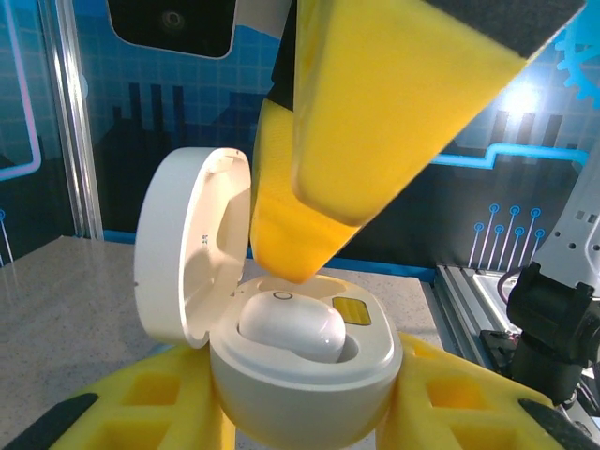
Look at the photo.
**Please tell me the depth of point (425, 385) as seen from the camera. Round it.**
Roughly 7 centimetres

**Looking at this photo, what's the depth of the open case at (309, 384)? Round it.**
Roughly 7 centimetres

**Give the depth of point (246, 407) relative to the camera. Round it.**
Roughly 7 centimetres

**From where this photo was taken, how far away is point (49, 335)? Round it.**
Roughly 45 centimetres

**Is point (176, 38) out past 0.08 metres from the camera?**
Yes

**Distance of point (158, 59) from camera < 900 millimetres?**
Yes

